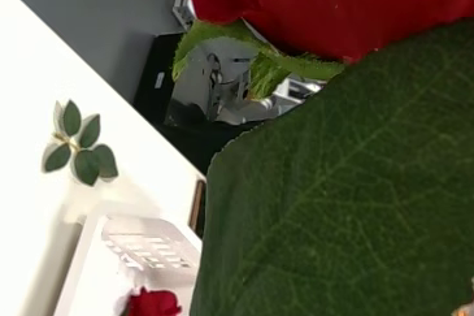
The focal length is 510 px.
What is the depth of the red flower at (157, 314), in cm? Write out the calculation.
Real span ≈ 7.2 cm
Edges: (127, 314), (178, 314)
Span in pixels = 178 − 127 = 51 px
Depth = focal length × real span / span in pixels = 510 × 7.2 / 51 = 72.0 cm
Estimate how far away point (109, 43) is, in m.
2.081
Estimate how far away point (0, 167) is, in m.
0.525
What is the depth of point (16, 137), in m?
0.547
